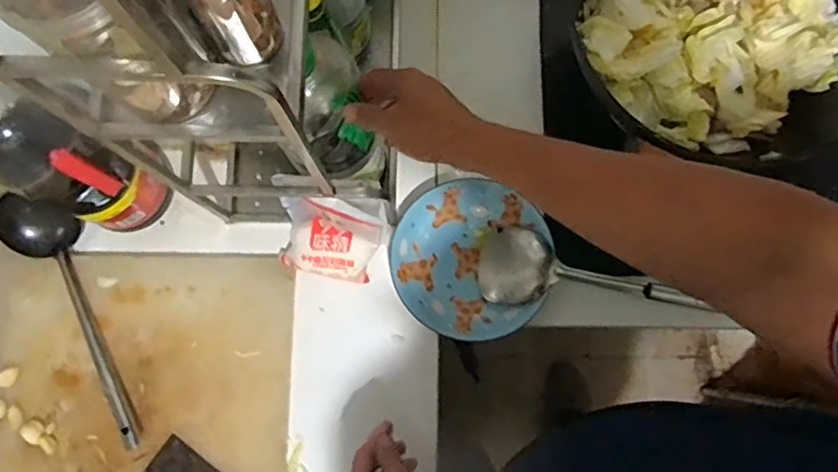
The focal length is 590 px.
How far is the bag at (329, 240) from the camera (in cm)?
68.1
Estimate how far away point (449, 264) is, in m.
0.72
